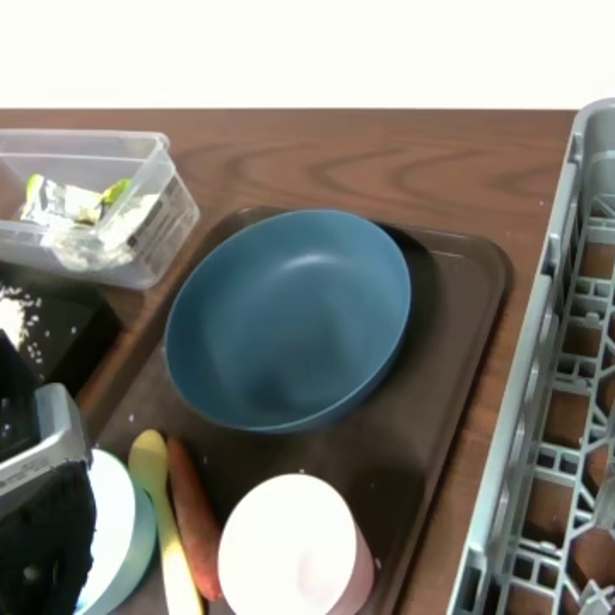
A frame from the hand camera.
If you extend the line from the pale yellow spoon at x=149, y=446 through the pink cup at x=298, y=571 beyond the pink cup at x=298, y=571, does it keep heading right or left horizontally? Answer: right
Which side of the pink cup at x=298, y=571, left or right from the camera's view, can a gripper come in from sideways with no risk of bumping the pale yellow spoon at x=149, y=446? Answer: right
Advising a photographer using on-camera flash on two matching objects: which risks being overexposed, the pink cup at x=298, y=571 or the pale yellow spoon at x=149, y=446? Answer: the pink cup
Sweeping a ruler's edge top-to-bottom across the picture, which object does it meet first, the pale yellow spoon at x=149, y=446 or the pink cup at x=298, y=571? Answer: the pale yellow spoon
Suppose the pink cup at x=298, y=571 and the pale yellow spoon at x=149, y=446 were shifted, keeping their distances from the camera, so it looked straight through both. Which would be in front, the pale yellow spoon at x=149, y=446 or the pink cup at x=298, y=571? Answer: the pink cup
